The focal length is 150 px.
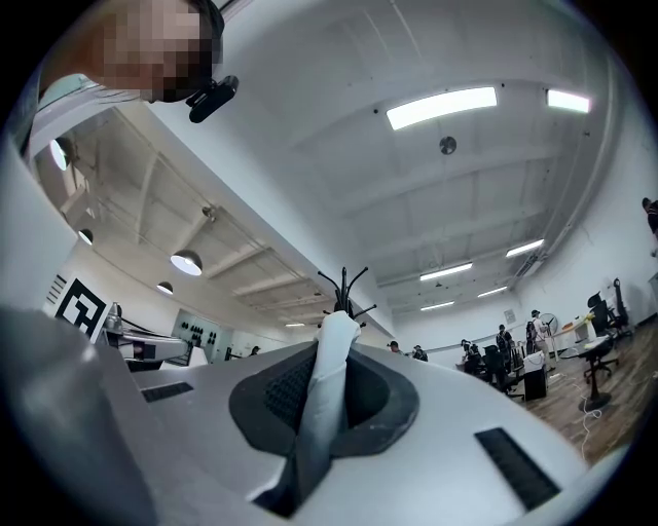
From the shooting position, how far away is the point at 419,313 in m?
5.54

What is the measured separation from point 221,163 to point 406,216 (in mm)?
3131

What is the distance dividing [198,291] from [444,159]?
25.652ft

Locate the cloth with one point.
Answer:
[327,380]

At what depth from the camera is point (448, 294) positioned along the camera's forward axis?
500.2cm

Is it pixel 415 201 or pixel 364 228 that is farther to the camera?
pixel 364 228

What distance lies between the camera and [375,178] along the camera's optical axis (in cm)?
234.0

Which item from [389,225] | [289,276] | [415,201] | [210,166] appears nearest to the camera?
[210,166]

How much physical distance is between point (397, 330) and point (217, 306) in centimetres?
721.0

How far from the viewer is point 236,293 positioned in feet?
19.12

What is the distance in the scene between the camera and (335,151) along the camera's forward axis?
203.2 centimetres

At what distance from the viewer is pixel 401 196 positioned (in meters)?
2.59

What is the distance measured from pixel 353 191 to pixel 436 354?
613.7 centimetres

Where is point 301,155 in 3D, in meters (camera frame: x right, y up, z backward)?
(-0.425, 1.658, -2.067)

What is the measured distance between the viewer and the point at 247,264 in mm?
4499

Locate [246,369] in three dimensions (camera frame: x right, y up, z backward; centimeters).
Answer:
(-4.0, -5.0, -6.0)

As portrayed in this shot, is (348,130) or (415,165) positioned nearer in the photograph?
(348,130)

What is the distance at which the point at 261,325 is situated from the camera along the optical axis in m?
6.53
